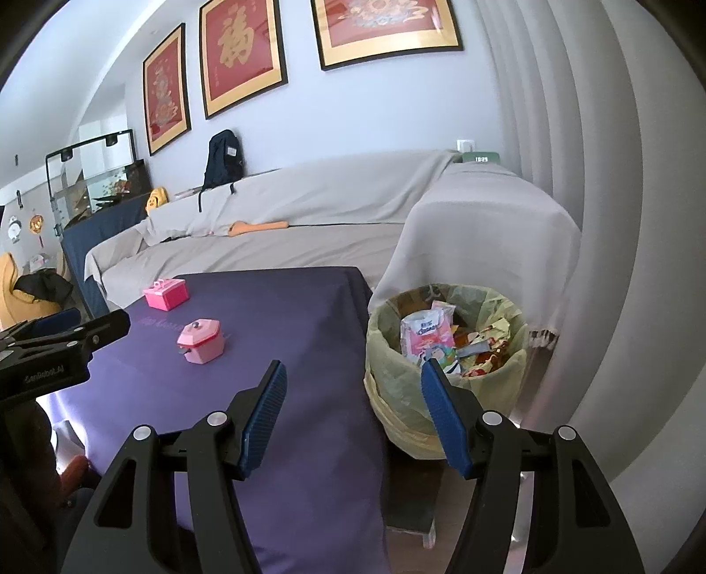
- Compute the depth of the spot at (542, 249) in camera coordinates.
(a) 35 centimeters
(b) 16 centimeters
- (a)
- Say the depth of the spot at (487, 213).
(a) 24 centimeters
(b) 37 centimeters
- (b)
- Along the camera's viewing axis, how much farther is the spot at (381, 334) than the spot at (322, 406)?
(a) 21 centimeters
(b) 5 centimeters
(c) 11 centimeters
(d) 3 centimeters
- (b)
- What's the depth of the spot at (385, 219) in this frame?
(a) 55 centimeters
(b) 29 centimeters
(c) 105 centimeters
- (c)
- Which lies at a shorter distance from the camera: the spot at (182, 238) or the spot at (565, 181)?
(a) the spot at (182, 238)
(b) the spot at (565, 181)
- (b)
